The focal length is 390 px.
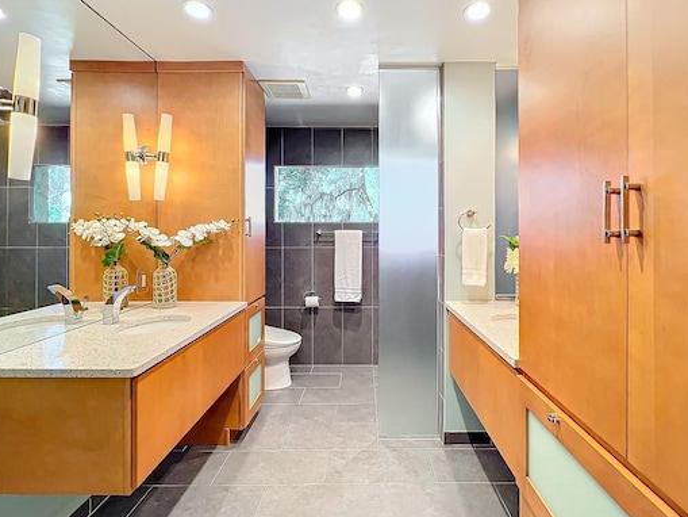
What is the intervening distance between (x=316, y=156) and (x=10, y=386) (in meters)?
3.00

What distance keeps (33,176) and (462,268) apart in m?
2.12

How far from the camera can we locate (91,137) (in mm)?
2015

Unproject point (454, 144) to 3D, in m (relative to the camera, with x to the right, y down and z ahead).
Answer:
(0.70, -0.71, 2.36)

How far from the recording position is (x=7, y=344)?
1509 millimetres

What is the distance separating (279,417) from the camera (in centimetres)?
285

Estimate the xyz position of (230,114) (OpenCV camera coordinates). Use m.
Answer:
(-0.68, -0.88, 2.39)

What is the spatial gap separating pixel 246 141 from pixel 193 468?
192cm

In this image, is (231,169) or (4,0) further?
(231,169)

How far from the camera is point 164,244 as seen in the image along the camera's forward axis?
2278mm

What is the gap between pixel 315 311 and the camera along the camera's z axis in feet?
13.0

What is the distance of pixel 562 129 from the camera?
0.94 metres

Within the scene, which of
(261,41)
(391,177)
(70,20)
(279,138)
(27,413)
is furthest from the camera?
(279,138)

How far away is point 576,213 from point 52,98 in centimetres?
203

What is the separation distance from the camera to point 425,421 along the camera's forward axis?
99.6 inches

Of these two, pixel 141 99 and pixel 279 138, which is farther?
pixel 279 138

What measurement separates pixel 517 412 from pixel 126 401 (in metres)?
1.25

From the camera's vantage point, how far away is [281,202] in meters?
3.94

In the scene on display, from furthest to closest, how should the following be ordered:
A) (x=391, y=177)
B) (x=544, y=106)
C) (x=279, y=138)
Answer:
(x=279, y=138) > (x=391, y=177) > (x=544, y=106)

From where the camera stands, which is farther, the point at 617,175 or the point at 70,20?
the point at 70,20

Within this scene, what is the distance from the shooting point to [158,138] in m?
2.36

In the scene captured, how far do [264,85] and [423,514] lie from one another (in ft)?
8.82

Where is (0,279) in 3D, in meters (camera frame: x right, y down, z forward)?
(-1.23, 0.07, 1.50)
